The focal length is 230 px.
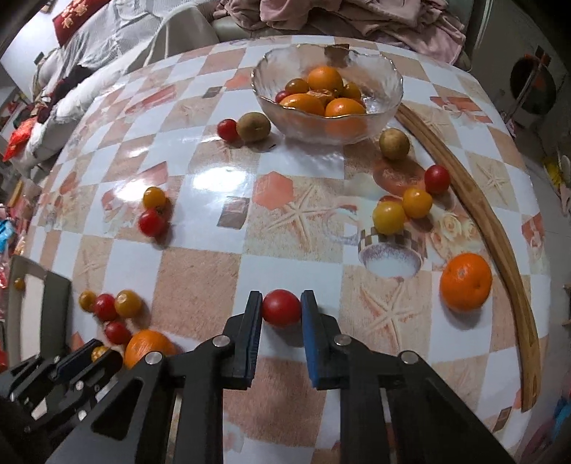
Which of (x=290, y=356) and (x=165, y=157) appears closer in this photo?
(x=290, y=356)

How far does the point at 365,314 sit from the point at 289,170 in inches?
4.56

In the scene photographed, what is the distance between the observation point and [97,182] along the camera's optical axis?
7.77 inches

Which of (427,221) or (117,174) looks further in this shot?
(117,174)

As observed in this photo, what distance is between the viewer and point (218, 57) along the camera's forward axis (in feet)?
0.853

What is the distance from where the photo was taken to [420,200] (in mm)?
129

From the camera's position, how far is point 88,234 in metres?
0.171

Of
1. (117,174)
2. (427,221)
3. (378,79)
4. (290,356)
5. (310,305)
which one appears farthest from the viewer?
(117,174)

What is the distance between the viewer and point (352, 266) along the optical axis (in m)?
0.137

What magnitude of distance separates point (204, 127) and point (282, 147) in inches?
3.54

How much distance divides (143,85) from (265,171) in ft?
1.106

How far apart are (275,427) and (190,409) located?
0.340 ft

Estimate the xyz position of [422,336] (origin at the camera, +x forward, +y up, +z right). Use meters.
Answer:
(0.115, -0.067, 0.090)

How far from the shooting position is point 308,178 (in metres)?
0.163

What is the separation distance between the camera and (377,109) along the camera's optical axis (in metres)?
0.167

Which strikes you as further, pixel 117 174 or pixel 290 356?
pixel 117 174

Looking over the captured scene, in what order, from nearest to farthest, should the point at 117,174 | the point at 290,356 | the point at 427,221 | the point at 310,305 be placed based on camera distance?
the point at 310,305, the point at 290,356, the point at 427,221, the point at 117,174

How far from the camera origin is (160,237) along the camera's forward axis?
0.158 metres

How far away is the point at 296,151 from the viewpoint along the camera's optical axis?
174mm

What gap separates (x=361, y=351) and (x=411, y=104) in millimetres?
247

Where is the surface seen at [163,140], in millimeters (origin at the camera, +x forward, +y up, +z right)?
(201, 100, -129)

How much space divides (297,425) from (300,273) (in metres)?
0.102

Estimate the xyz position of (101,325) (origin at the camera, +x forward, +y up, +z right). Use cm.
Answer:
(13.5, -8.1, -16.3)
